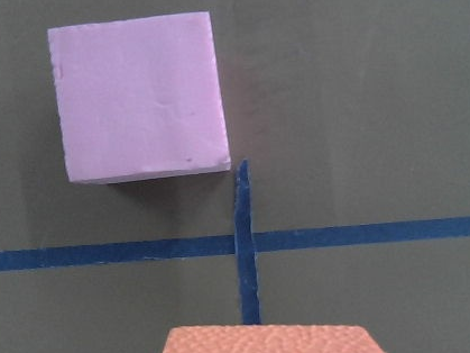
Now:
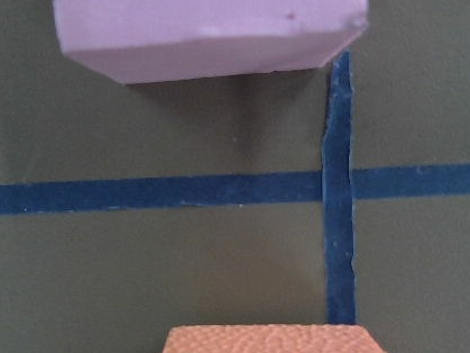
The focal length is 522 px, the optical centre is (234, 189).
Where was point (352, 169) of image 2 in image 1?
[253, 232]
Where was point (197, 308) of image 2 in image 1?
[155, 328]
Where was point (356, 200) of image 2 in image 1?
[257, 253]
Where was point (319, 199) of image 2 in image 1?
[233, 253]
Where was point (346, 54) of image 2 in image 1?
[244, 161]
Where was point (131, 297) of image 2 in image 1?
[111, 322]
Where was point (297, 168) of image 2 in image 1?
[217, 233]
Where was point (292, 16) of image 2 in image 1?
[189, 160]
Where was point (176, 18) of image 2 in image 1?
[129, 163]
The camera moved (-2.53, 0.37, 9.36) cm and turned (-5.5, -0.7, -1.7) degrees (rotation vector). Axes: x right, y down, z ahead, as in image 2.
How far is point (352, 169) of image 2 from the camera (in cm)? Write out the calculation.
Same point in image 1: (253, 232)
Lens distortion: small
Without the rotation = (253, 232) rotated by (5.5, 0.7, 1.7) degrees = (259, 182)
Parallax in x = 259 - 352 = -93 px
Pixels from centre = 259 - 234 = 25 px
Depth = (focal length * move right - pixels from centre * move ahead) / parallax = (522 * (-2.53) - 25 * 9.36) / (-93) = (-1320.66 - 234) / (-93) = -1554.66 / (-93) = 16.7 cm
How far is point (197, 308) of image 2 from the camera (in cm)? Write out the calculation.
Same point in image 1: (155, 328)
Lens distortion: small
Without the rotation = (155, 328) rotated by (5.5, 0.7, 1.7) degrees = (160, 273)
Parallax in x = 160 - 197 = -37 px
Pixels from centre = 160 - 234 = -74 px
Depth = (focal length * move right - pixels from centre * move ahead) / parallax = (522 * (-2.53) - (-74) * 9.36) / (-37) = (-1320.66 - (-692.64)) / (-37) = -628.02 / (-37) = 17.0 cm
